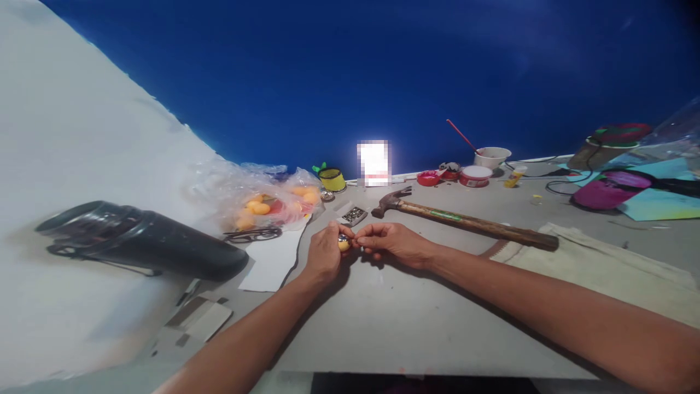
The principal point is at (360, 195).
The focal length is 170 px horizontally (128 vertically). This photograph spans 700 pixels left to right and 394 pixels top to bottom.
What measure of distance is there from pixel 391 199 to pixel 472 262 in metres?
0.234

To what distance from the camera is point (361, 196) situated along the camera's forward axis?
48.4cm

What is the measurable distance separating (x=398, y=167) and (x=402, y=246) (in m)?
0.327

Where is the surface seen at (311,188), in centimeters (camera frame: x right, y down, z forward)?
(-13.3, -2.5, 47.3)

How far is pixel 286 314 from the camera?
23.8 cm

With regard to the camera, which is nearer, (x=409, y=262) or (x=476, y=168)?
(x=409, y=262)

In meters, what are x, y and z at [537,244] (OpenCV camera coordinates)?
(0.296, 0.107, 0.287)

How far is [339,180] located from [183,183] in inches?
13.60

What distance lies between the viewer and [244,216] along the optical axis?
1.464 ft

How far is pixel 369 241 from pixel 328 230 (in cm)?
7.1

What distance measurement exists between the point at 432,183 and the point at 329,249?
14.43 inches

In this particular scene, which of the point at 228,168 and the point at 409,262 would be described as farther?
the point at 228,168

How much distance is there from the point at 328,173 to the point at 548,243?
0.493 meters

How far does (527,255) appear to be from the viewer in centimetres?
28.4

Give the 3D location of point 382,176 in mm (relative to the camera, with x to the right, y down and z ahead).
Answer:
(63, -73, 487)

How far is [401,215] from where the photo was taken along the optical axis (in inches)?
15.79

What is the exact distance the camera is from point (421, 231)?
363 mm

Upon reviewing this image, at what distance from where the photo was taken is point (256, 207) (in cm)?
48.1

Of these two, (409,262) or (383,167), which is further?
(383,167)

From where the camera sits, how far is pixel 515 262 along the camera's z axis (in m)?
0.277

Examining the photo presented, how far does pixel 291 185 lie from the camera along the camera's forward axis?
469 millimetres
